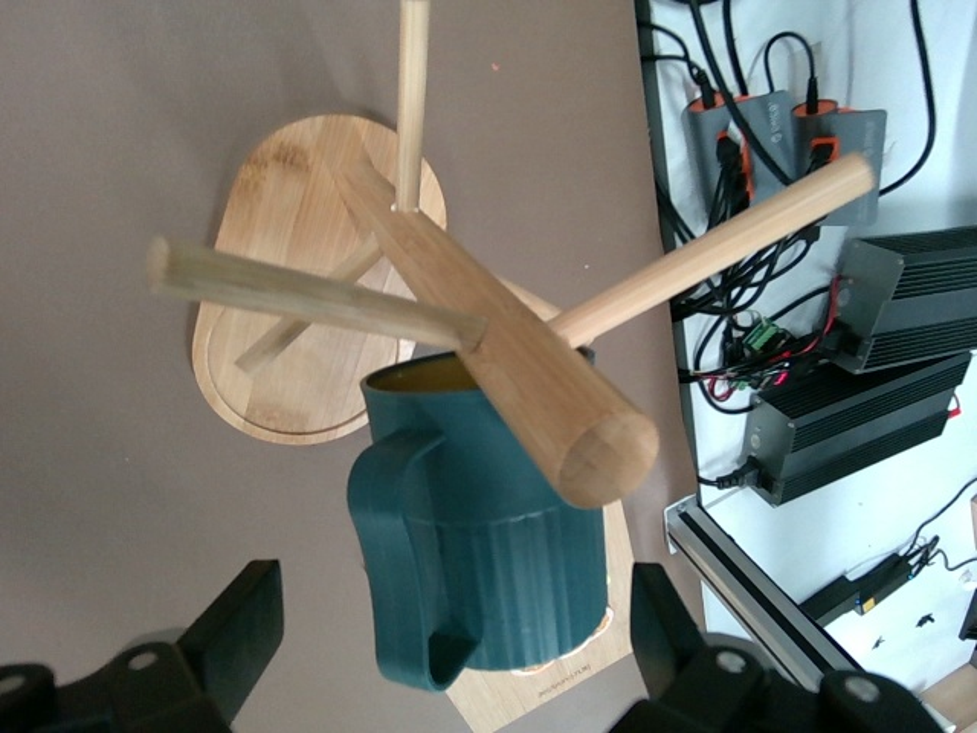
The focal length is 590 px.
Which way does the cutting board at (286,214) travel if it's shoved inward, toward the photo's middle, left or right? Right.
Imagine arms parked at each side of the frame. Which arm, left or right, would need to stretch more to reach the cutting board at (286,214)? Right.
